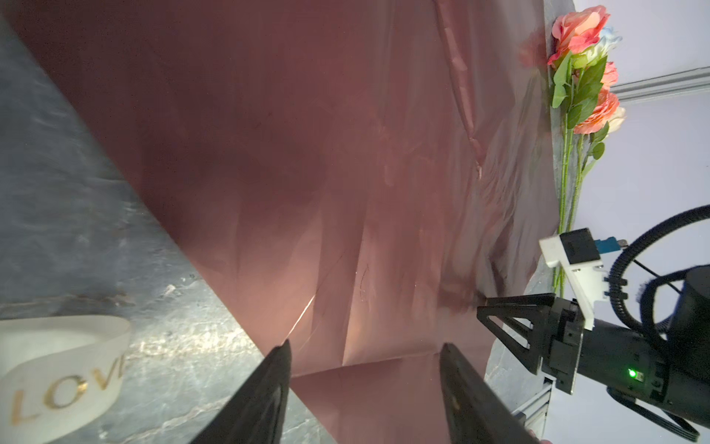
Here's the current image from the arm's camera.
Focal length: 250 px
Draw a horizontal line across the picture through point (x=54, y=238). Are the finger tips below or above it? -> below
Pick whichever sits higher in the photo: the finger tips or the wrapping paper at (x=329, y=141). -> the wrapping paper at (x=329, y=141)
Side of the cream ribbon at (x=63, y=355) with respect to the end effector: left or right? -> left
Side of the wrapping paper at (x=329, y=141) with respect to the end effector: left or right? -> left
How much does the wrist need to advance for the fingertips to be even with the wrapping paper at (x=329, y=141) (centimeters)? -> 11.5 cm
